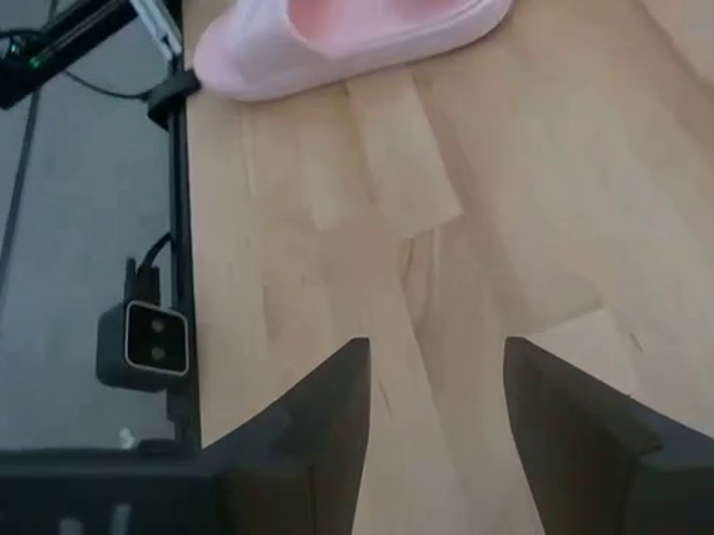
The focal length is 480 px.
The spot at <256, 401> is how far from the spot at <513, 327>?
[A] 98 millimeters
[B] 61 millimeters
[C] 38 millimeters
[D] 157 millimeters

D

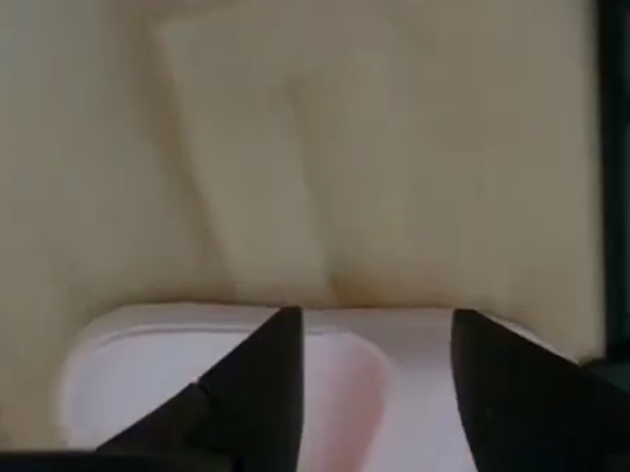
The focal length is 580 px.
The spot at <568, 121> is how far from the spot at <47, 201>?
[A] 1471 millimeters
[B] 807 millimeters
[C] 443 millimeters
[D] 243 millimeters

D

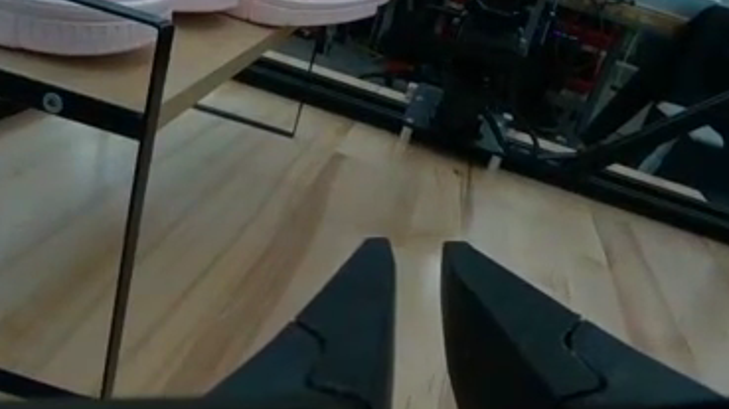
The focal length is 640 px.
The spot at <684, 52> is how far from the spot at <726, 20>?
[A] 637 millimeters
[B] 87 millimeters
[C] 327 millimeters
[D] 168 millimeters

D

